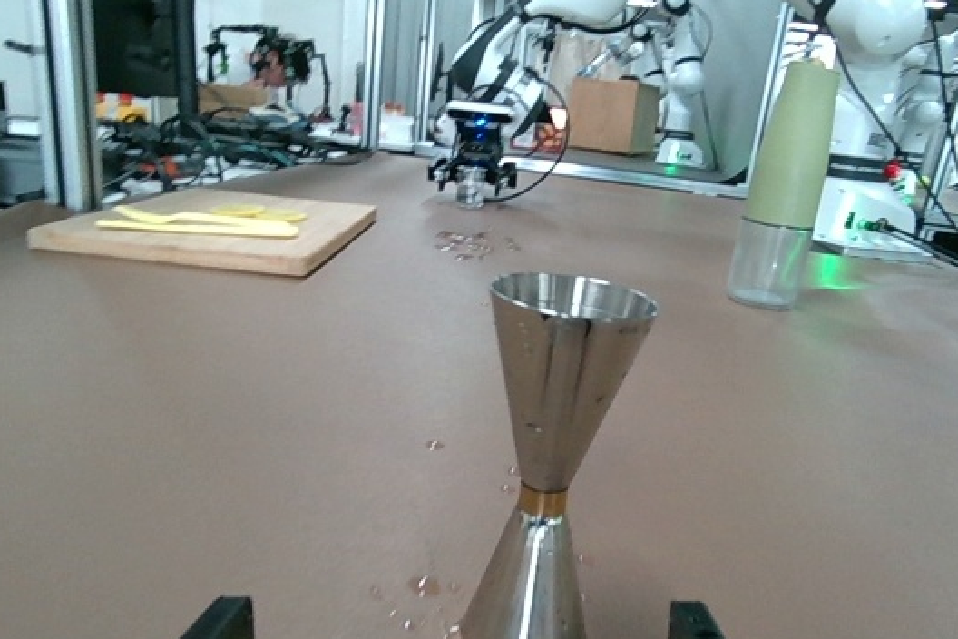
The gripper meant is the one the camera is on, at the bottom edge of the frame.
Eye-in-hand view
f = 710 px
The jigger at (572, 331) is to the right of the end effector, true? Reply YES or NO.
YES.
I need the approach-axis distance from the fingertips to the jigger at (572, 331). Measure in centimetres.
1.6 cm along the approach axis.
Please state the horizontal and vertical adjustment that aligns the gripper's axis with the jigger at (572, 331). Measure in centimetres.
Shift 2.6 cm right and 6.5 cm up.
